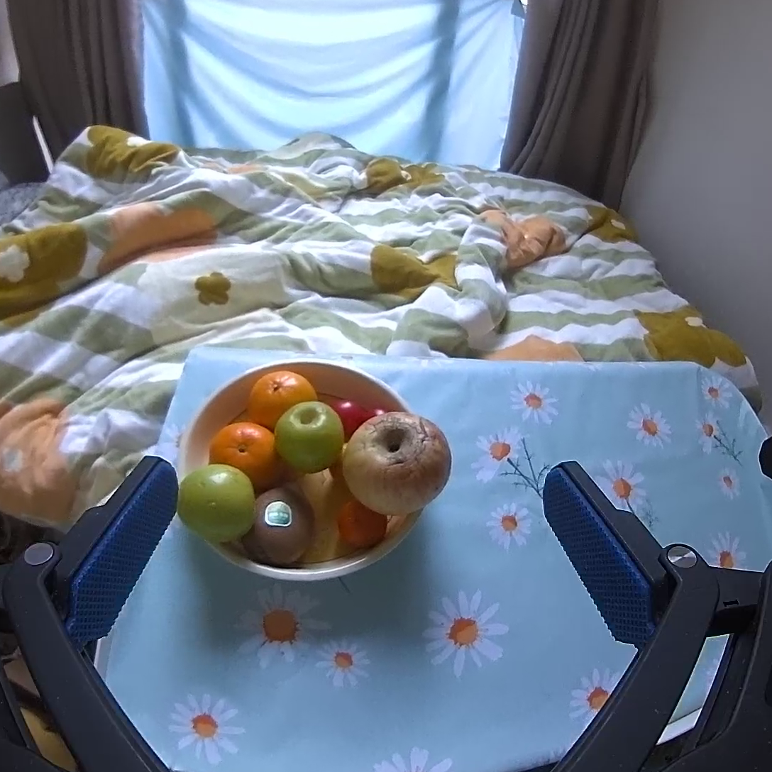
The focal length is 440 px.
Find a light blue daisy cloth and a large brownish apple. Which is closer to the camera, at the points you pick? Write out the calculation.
Light blue daisy cloth: at (454, 663), depth ≈ 24.1 cm
Large brownish apple: at (399, 458), depth ≈ 26.6 cm
Comparison: 24.1 < 26.6
Answer: light blue daisy cloth
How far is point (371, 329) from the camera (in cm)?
73.7
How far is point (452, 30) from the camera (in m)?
1.19
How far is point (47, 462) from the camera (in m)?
0.51
